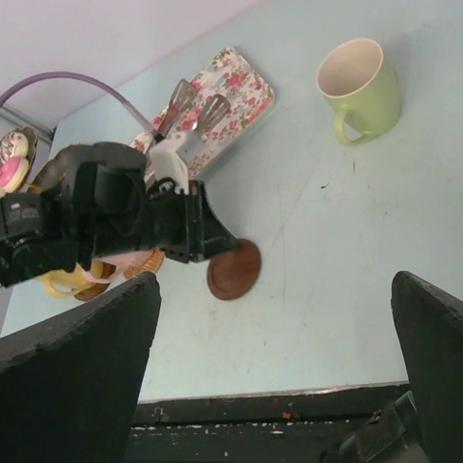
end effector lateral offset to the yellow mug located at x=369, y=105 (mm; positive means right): +108
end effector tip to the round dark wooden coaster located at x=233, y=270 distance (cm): 43
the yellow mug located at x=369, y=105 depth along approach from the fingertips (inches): 13
